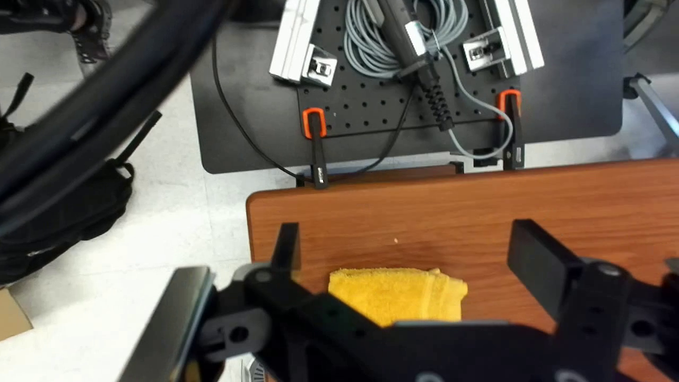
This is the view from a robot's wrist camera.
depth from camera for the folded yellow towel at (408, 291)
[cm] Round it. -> 51
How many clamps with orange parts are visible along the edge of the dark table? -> There are two clamps with orange parts.
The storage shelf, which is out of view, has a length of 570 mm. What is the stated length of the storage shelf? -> 570 mm
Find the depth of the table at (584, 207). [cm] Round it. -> 52
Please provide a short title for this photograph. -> Robot gripper above a workbench
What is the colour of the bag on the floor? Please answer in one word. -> Black
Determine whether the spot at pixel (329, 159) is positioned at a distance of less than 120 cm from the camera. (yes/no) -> Yes
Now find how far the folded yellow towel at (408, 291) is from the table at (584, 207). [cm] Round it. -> 26
